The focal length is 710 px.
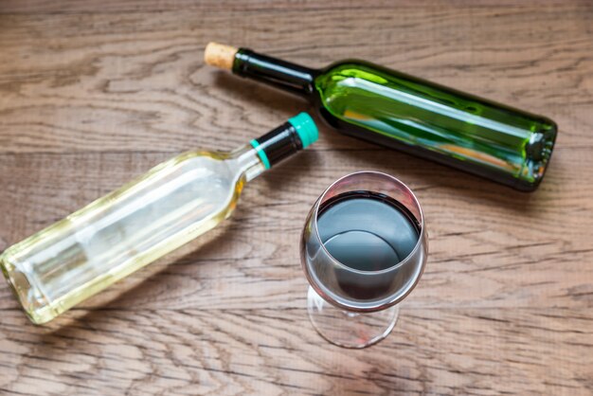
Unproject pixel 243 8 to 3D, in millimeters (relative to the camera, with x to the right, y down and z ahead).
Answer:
(-78, -281, 1045)

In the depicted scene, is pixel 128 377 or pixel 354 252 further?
pixel 128 377

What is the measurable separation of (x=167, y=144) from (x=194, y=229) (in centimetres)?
15

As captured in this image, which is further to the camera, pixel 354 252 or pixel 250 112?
pixel 250 112

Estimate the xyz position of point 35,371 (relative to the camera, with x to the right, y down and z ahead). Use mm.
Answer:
(-344, 229, 930)

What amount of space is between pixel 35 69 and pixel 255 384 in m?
0.56

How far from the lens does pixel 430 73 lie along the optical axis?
101 centimetres

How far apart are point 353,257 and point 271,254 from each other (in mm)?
222

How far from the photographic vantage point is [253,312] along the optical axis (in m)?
0.94

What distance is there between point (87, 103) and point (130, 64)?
3.3 inches

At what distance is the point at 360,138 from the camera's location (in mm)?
980

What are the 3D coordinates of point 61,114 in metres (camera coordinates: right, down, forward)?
(-0.34, -0.12, 1.02)

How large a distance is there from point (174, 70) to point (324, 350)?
0.45 m

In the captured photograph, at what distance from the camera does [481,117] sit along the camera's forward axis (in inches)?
36.4

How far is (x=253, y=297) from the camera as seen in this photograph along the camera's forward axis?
37.2 inches

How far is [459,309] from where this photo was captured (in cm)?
93

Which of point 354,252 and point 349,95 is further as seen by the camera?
point 349,95

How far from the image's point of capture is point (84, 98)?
1.03 metres

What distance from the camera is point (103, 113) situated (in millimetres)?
1020

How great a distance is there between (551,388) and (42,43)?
0.86m

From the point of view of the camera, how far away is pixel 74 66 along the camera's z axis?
3.40ft
